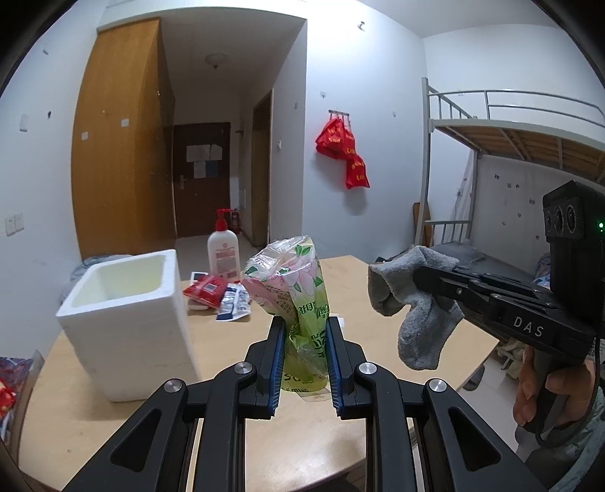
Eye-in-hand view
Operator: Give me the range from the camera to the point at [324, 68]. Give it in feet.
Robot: Around 5 feet.
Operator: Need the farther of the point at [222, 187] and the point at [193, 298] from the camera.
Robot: The point at [222, 187].
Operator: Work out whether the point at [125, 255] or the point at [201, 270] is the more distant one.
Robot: The point at [201, 270].
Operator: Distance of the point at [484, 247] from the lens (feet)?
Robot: Around 6 feet.
